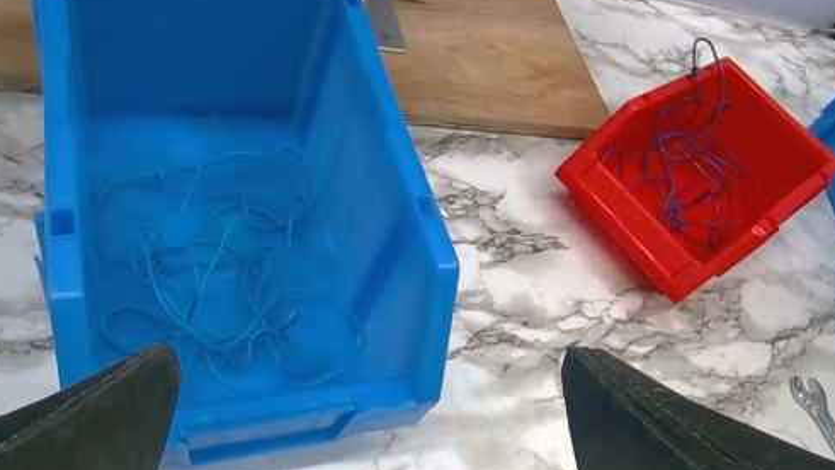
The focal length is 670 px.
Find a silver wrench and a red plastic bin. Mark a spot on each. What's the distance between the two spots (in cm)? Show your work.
Silver wrench: pixel (808, 392), depth ~ 45.0 cm
Red plastic bin: pixel (789, 167), depth ~ 49.7 cm
Difference in the image plane ~ 16.2 cm
Depth difference = 49.7 - 45.0 = 4.7 cm
Straight-line distance = sqrt(difference in the image plane**2 + depth difference**2) = sqrt(16.2**2 + 4.7**2) = 16.9 cm
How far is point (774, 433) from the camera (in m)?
0.43
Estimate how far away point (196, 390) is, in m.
0.32
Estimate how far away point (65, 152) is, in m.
0.24
